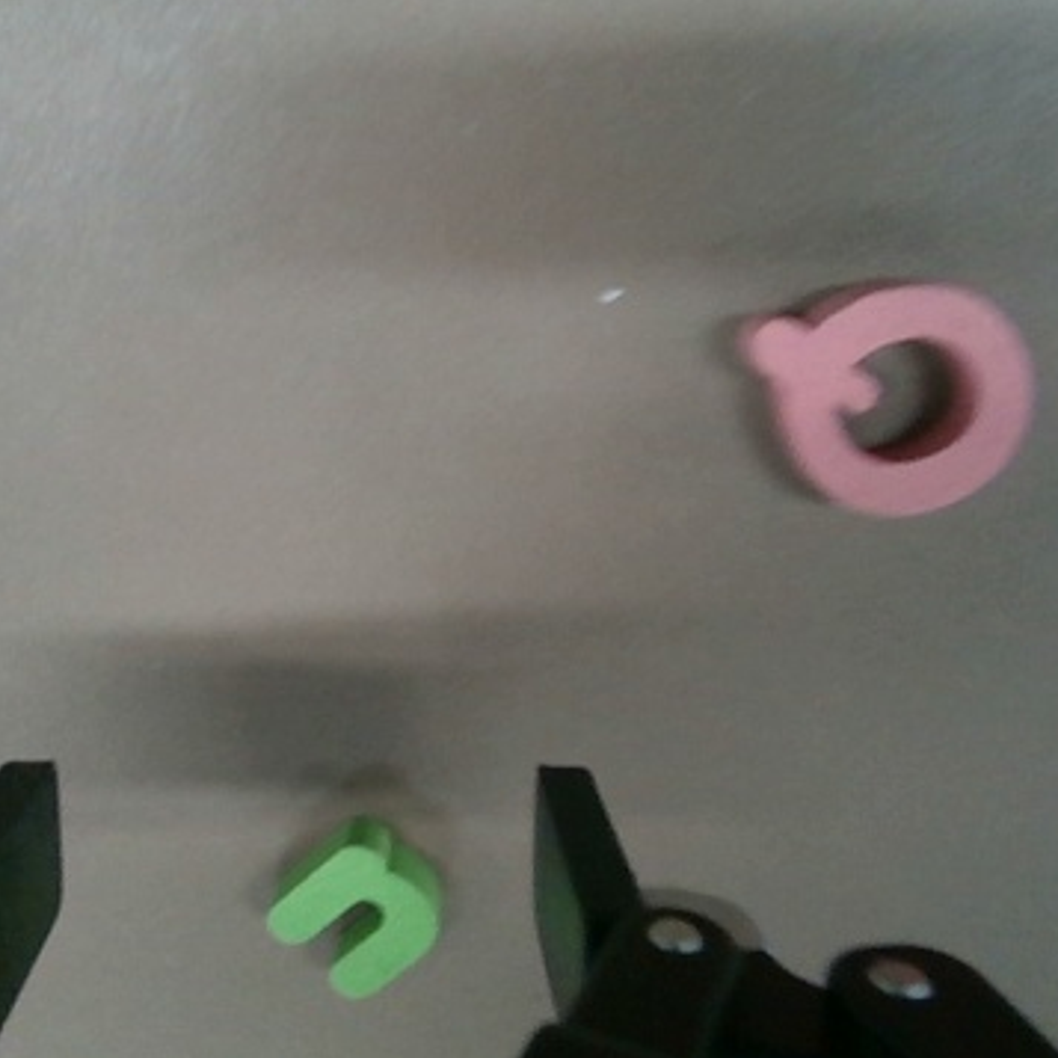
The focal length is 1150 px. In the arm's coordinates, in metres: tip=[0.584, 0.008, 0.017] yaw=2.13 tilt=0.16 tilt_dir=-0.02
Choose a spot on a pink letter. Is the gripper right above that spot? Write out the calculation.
Pink letter: pixel (896, 395)
Spot straight below the gripper: (315, 767)
Gap right in the image ≈ 0.086 m
Gap up in the image ≈ 0.063 m
Image right, in the arm's axes = (cos(yaw), sin(yaw)) = (cos(2.13), sin(2.13)) = (-0.531, 0.848)
Image up, in the arm's axes = (-sin(yaw), cos(yaw)) = (-0.848, -0.531)
Move = gap right · image right + gap up · image up = 0.086 · (-0.531, 0.848) + 0.063 · (-0.848, -0.531) = (-0.099, 0.039) m
Target = tip + move = (0.584, 0.008) + (-0.099, 0.039) = (0.485, 0.047) m
Distance to move = √((-0.099)² + 0.039²) = 0.106 m
Lined up (within 0.02 m)? 0.106 ≥ 0.02, so no
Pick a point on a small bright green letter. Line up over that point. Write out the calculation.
Small bright green letter: pixel (357, 893)
Spot straight below the gripper: (315, 767)
Gap right in the image ≈ 0.007 m
Gap up in the image ≈ -0.019 m
Image right, in the arm's axes = (cos(yaw), sin(yaw)) = (cos(2.13), sin(2.13)) = (-0.531, 0.848)
Image up, in the arm's axes = (-sin(yaw), cos(yaw)) = (-0.848, -0.531)
Move = gap right · image right + gap up · image up = 0.007 · (-0.531, 0.848) + (-0.019) · (-0.848, -0.531) = (0.012, 0.016) m
Target = tip + move = (0.584, 0.008) + (0.012, 0.016) = (0.596, 0.024) m
Distance to move = √(0.012² + 0.016²) = 0.02000 m
Lined up to begin with (within 0.02 m)? 0.02000 ≥ 0.02, so no
